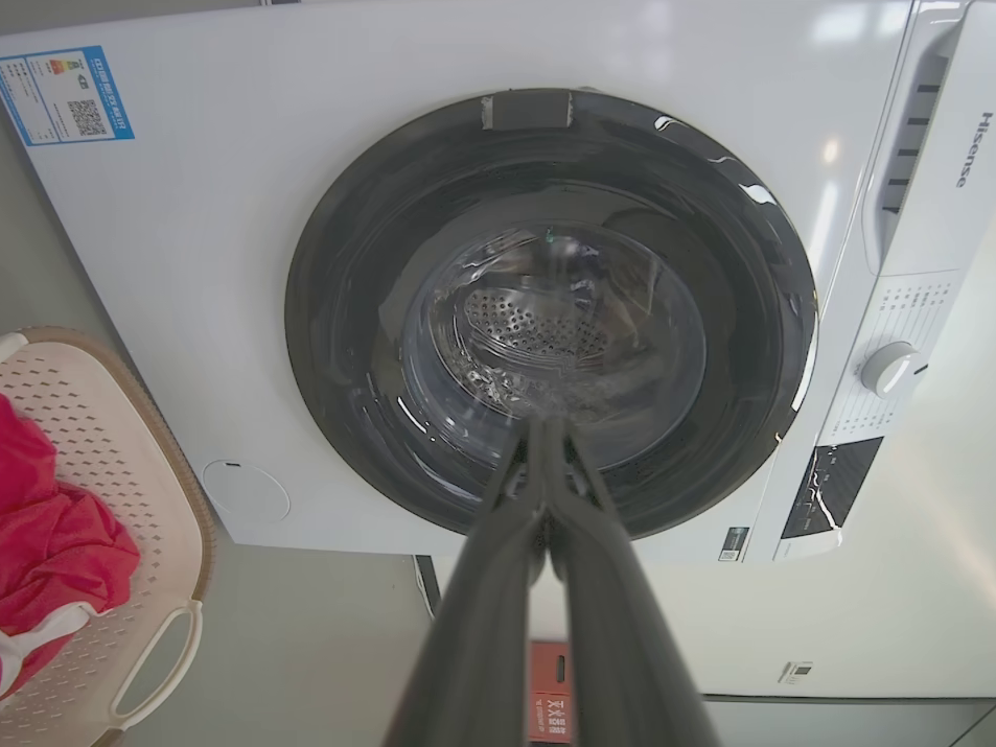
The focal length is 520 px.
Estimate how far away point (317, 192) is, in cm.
45.9
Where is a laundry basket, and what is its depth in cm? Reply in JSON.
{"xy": [63, 377], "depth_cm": 41.1}
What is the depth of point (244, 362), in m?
0.560
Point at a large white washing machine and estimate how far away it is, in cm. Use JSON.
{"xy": [448, 215], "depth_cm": 45.7}
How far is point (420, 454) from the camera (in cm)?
60.9
